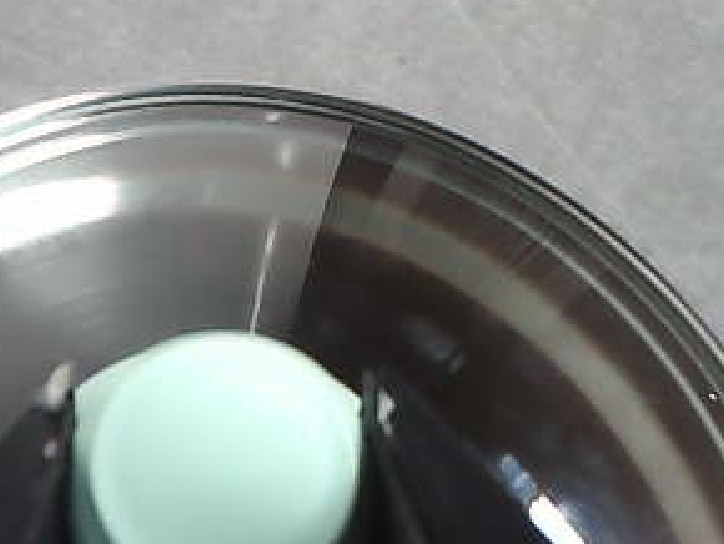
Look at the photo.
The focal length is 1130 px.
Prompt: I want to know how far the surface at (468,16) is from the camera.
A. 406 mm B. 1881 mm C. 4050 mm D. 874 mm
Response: A. 406 mm

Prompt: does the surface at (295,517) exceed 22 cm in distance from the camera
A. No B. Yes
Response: A. No

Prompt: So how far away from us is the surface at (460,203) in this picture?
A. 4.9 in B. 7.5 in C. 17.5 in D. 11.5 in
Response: B. 7.5 in

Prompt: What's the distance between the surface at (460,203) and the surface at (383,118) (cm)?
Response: 1.9 cm

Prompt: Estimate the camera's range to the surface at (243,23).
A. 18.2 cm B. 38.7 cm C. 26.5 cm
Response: B. 38.7 cm

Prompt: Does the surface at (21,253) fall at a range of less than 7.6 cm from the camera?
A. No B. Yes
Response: A. No

